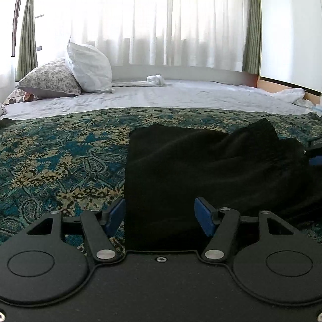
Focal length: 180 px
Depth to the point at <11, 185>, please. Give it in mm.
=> Its depth is about 218 mm.
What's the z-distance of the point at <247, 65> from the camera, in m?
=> 1.604 m, roughly.
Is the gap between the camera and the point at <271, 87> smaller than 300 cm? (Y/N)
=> Y
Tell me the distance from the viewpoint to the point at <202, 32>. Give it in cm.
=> Its depth is about 142.8 cm.
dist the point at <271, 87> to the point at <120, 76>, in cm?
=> Around 140.2 cm, point to point.
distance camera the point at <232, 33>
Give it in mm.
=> It's 1446 mm away.
